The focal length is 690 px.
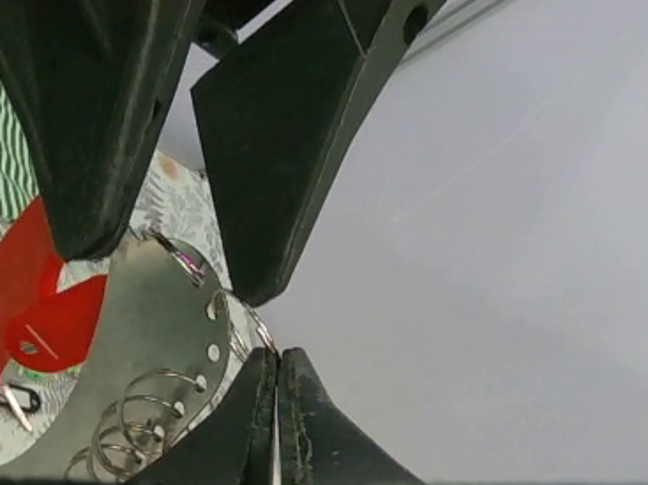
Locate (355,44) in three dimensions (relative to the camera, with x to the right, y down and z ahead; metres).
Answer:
(0.007, -0.045, 0.160)

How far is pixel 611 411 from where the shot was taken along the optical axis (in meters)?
0.696

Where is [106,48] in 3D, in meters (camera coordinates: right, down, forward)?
(-0.038, -0.034, 0.122)

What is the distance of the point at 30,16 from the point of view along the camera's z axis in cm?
13.6

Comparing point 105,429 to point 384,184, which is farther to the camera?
point 384,184

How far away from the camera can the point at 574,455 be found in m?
0.698

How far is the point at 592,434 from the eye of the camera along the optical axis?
2.289 feet

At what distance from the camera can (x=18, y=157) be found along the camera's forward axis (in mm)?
673

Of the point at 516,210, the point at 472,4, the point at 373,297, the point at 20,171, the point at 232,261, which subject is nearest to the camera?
the point at 232,261

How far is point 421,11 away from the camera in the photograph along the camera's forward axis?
6.75 inches

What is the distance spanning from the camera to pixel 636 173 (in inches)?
30.31

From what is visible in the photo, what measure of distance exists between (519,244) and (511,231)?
19 mm

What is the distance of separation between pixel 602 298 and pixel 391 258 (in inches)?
10.30

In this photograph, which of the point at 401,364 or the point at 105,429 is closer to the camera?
the point at 105,429

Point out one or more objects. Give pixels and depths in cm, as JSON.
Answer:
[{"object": "black tag", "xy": [16, 408], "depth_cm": 53.3}, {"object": "flat silvery plate", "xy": [154, 348], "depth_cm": 15.8}]

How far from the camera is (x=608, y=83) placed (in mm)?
825

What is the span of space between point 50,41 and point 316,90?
0.196 ft

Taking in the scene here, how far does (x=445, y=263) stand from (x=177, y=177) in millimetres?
385
